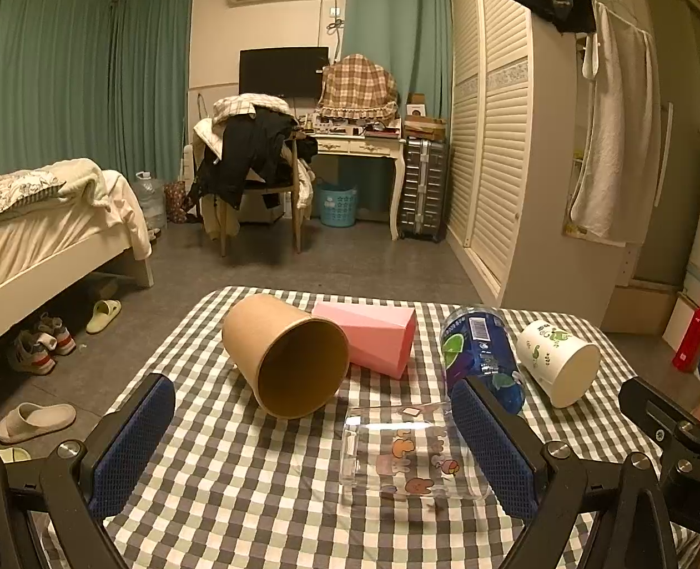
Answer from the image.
Q: Looking at this photo, what's the depth of the table at pixel (225, 522)? Answer in inches. Leave out the unit.
A: 6.6
Q: Estimate the true distance between the table at pixel (225, 522) and the point at (327, 290). Answer in inches. Leave out the unit.
A: 58.6
Q: Which one's further back, the point at (217, 466) or the point at (452, 252)?
A: point at (452, 252)
Q: camera to the point at (327, 290) distance pls
Answer in inches. Leave out the unit.
A: 65.0
Q: Which sits further from the lens, the point at (104, 54) or the point at (529, 387)?
A: point at (104, 54)
Q: Which is closer: the point at (437, 34), the point at (289, 414)?
A: point at (289, 414)
